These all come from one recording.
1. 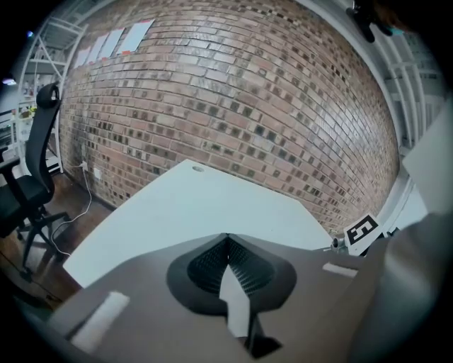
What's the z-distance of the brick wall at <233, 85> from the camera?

43.3 centimeters.

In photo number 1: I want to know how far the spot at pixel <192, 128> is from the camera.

51.8 centimeters.

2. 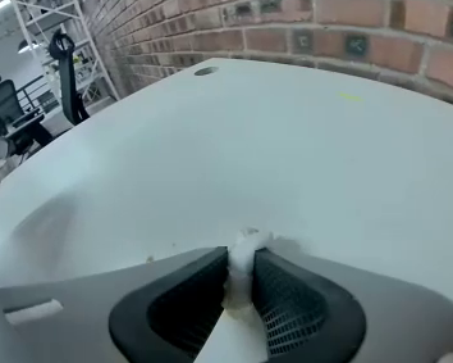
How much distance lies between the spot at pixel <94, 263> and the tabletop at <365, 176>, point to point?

22.4 centimeters.

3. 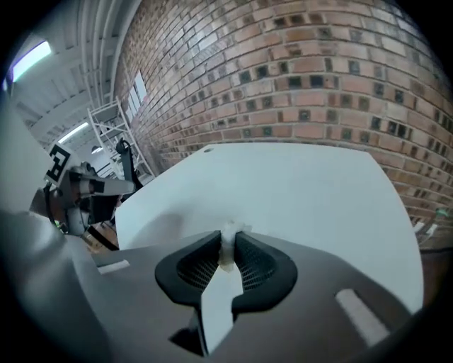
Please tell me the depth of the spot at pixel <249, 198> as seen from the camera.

21.0 centimeters.

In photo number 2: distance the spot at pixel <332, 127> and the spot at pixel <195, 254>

17.5 centimeters.

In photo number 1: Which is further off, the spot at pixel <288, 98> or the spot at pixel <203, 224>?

The spot at pixel <288, 98>.

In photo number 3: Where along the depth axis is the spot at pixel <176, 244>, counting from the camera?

7.0 centimeters.

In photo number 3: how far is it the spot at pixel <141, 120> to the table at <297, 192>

171.3 centimeters.

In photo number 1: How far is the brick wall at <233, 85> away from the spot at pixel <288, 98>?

30.9 centimeters.

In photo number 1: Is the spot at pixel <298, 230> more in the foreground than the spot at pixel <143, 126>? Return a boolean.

True

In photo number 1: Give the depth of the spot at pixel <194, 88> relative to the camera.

43.4 centimeters.

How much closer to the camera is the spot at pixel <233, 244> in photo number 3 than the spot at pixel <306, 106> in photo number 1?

35.9 centimeters.

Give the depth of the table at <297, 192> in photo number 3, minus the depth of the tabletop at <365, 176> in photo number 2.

5.8 centimeters.

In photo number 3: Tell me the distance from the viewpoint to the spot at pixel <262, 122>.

41.7 centimeters.

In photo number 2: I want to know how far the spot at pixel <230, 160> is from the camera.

17.8 centimeters.

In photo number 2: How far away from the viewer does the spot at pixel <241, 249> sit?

11.0 centimeters.

